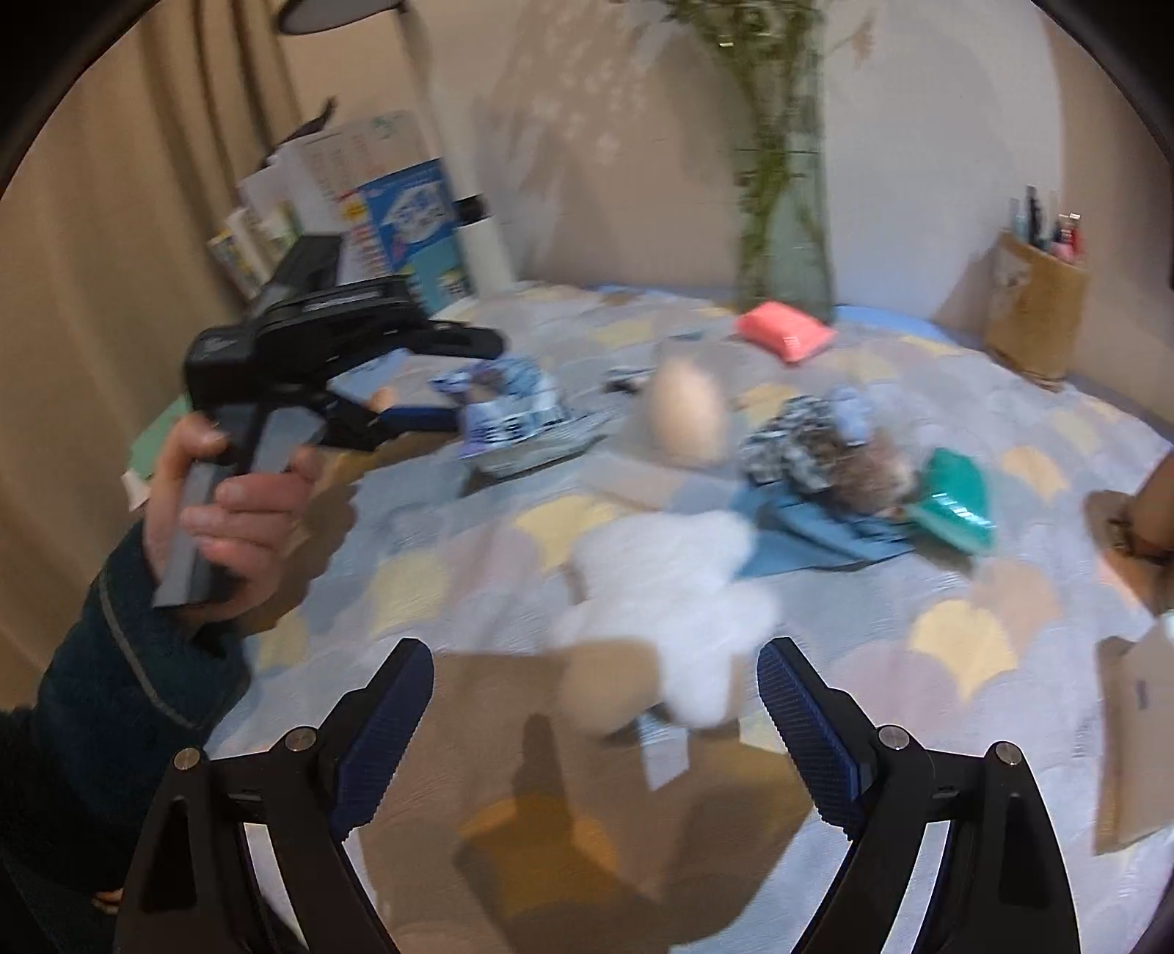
From this photo, how wide is the plush toy at <666, 627>?
Answer: ~9.0 cm
how far away is the plush toy at <666, 627> from the camera in this shot
Answer: ~14.8 cm
